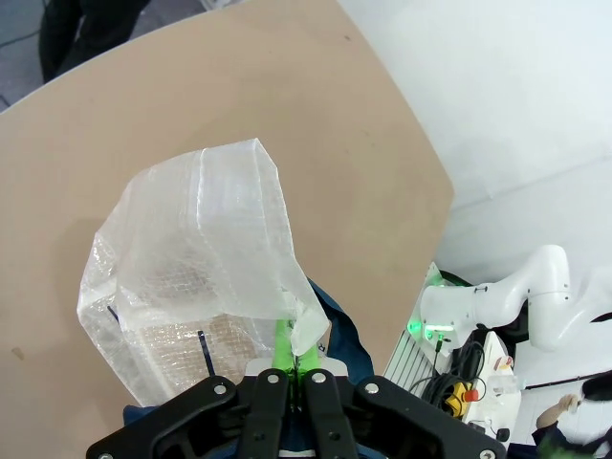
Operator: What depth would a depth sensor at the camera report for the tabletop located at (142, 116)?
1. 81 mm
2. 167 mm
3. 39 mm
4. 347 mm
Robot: 4.
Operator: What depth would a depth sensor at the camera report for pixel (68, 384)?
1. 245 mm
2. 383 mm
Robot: 1.
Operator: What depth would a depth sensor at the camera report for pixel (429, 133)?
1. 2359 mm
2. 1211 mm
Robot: 2.
